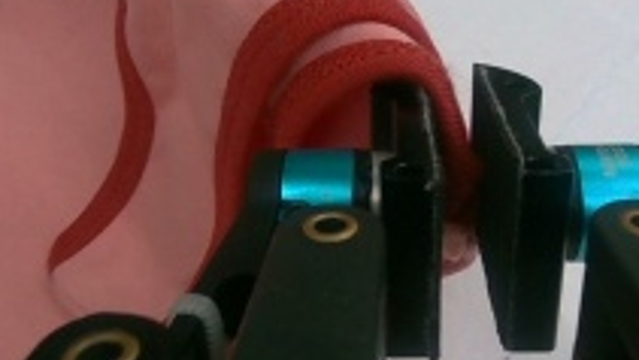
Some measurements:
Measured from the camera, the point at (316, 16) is 11 centimetres away.
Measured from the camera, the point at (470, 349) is 19 centimetres away.
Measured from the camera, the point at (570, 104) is 24 centimetres away.
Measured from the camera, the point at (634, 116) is 24 centimetres away.
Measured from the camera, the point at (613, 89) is 25 centimetres away.
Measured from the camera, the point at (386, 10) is 12 centimetres away.
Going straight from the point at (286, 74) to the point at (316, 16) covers 1 centimetre.
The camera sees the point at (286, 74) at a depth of 11 centimetres.
